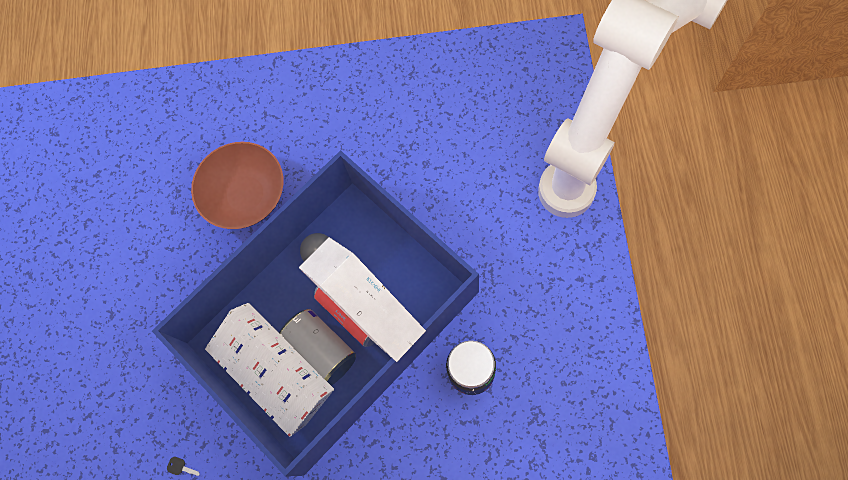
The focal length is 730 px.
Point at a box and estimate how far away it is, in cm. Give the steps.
Location: (362, 298)
Opposite edges: (316, 250), (411, 345)
Apparent span = sqrt((411 - 316)**2 + (345 - 250)**2) = 134 px
Physical span ~ 19.2 cm
Depth = focal length * physical span / apparent span = 730 * 19.2 / 134 = 104.6 cm
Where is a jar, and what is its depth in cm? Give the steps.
Location: (471, 367)
Opposite edges: (471, 341), (471, 394)
Apparent span = 394 - 341 = 53 px
Physical span ~ 7.9 cm
Depth = focal length * physical span / apparent span = 730 * 7.9 / 53 = 108.8 cm
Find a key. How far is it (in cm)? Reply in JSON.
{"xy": [179, 467], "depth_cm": 114.8}
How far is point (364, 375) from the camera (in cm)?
117.1
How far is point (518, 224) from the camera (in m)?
1.23
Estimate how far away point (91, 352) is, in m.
1.22
